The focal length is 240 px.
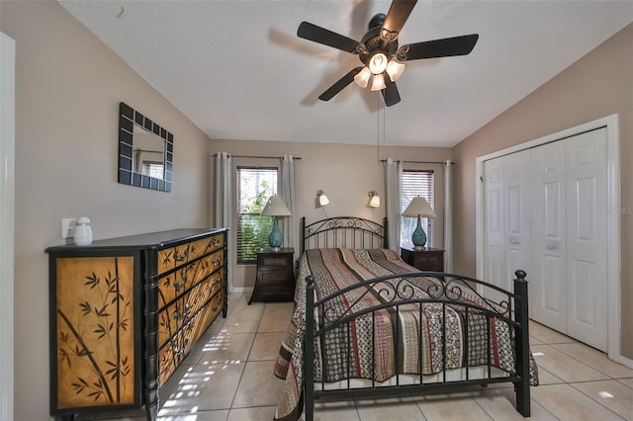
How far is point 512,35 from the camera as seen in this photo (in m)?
2.07

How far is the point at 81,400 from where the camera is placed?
1.35 m

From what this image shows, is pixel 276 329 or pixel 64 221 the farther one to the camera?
pixel 276 329

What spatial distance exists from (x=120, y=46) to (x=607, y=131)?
4.12 metres

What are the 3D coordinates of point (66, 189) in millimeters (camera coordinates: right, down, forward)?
(-1507, -128, 1453)

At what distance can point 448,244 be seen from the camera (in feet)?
13.0

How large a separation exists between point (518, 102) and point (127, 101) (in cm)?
422

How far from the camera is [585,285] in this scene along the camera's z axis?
2.34 metres

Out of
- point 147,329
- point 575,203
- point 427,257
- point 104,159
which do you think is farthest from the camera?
point 427,257

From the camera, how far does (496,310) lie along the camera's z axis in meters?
1.61

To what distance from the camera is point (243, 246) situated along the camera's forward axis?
3852mm

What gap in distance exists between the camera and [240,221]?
3.85 m

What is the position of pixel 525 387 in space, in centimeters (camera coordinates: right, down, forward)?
(131, 111, 151)

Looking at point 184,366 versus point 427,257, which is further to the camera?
point 427,257

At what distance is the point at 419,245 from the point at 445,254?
63 cm

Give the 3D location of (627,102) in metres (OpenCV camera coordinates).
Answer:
(2.59, -0.90, 2.01)

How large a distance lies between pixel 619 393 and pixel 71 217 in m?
3.86

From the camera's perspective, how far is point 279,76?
2408mm

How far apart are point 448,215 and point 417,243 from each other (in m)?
0.82

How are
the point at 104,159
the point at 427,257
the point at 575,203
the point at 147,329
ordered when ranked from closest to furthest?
the point at 147,329, the point at 104,159, the point at 575,203, the point at 427,257

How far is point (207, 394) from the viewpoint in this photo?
1699 mm

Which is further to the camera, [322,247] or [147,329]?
[322,247]

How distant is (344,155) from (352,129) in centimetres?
50
